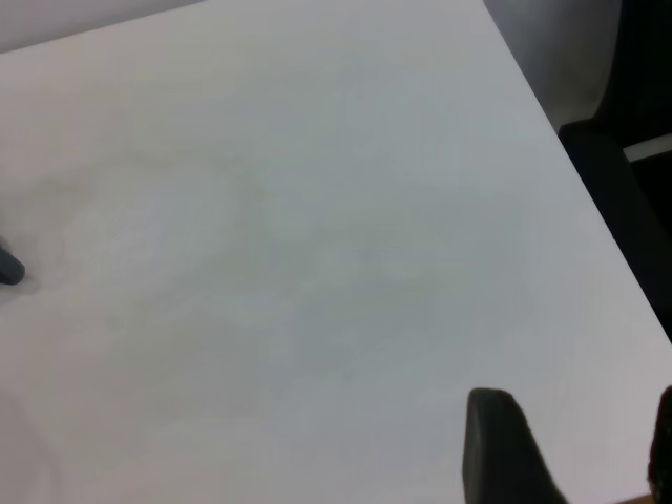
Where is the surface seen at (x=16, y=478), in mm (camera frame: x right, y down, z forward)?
(-229, 162, 470)

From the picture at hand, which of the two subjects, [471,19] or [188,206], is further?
[471,19]

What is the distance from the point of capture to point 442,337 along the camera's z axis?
0.499 m

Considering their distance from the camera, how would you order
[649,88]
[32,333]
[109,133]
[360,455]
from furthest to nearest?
[649,88] > [109,133] > [32,333] > [360,455]

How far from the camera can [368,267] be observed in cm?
53.3

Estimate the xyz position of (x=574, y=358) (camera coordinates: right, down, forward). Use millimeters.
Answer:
(184, 76, 483)

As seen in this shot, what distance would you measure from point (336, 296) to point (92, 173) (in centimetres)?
26.4

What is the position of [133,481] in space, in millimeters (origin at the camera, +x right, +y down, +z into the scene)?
(-141, 161, 463)

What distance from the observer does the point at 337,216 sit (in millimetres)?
559

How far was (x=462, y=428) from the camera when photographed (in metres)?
0.464

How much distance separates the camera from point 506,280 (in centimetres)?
51.8

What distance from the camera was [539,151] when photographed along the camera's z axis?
0.576 meters

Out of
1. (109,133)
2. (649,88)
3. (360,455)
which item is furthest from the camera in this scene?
(649,88)

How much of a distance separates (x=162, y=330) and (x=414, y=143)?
11.00 inches

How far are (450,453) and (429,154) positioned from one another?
266 mm

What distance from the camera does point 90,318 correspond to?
529mm

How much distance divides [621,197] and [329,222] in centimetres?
45.6

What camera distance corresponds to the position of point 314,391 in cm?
48.6

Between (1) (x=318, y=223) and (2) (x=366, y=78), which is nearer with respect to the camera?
(1) (x=318, y=223)

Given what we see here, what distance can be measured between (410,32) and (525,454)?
0.621 meters

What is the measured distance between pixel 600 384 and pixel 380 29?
40.8cm

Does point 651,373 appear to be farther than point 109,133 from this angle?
No

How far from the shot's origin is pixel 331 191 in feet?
1.878
